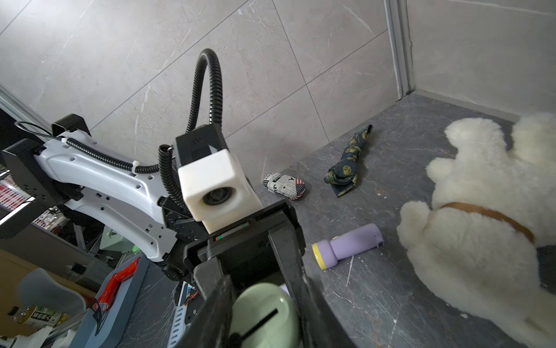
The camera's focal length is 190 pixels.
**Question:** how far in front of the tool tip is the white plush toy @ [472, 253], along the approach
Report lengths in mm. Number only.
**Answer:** 89

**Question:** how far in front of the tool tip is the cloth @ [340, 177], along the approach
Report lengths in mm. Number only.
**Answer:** 361

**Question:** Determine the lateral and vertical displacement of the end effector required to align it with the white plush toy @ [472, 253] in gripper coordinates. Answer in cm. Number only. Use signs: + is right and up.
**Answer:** (+21.6, -7.3)

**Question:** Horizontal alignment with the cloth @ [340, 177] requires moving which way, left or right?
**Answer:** right

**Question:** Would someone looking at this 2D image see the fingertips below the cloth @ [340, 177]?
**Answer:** yes

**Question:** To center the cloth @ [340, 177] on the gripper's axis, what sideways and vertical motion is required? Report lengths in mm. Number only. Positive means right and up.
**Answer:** (+174, -129)

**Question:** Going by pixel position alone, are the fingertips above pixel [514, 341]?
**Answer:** yes

